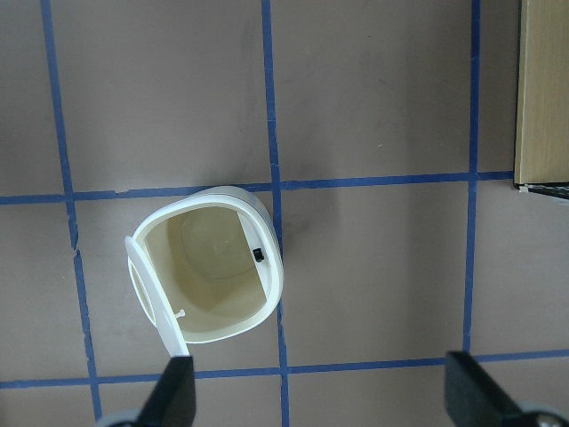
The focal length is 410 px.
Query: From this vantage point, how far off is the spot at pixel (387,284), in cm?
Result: 51.4 centimetres
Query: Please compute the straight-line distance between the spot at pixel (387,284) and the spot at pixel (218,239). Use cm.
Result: 21.6 centimetres
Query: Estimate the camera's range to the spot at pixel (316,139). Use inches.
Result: 18.8 inches
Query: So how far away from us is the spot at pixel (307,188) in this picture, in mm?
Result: 488 millimetres
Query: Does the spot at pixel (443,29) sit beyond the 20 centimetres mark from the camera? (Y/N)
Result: Y
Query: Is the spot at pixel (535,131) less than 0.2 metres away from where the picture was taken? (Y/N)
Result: N
